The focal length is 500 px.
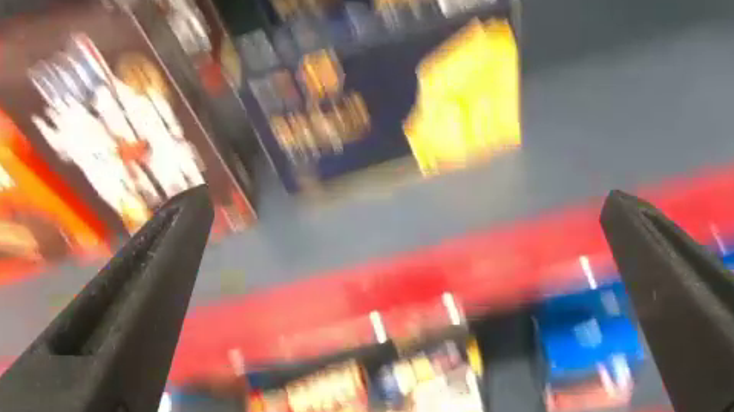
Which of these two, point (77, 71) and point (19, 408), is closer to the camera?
point (19, 408)

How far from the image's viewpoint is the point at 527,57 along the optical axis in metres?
0.402

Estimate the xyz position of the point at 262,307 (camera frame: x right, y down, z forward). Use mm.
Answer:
(-63, 61, 304)

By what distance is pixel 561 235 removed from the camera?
0.301 m

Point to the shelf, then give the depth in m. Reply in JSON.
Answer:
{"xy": [644, 75], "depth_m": 0.364}

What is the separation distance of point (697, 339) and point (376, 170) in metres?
0.261

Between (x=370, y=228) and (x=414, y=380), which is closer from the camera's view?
(x=370, y=228)

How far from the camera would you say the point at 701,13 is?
398mm

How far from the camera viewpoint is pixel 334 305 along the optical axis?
0.305m

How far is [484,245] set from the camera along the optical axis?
0.298 m

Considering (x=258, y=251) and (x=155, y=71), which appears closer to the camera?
(x=155, y=71)

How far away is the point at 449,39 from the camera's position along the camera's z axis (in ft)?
0.937

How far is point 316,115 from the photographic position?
0.979 feet

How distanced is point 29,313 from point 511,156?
33.7 cm

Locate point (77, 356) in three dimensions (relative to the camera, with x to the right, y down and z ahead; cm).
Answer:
(-4.4, 2.3, 7.6)

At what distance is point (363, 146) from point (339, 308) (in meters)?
0.102

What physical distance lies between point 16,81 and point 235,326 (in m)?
0.173

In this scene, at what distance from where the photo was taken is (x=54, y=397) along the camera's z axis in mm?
66
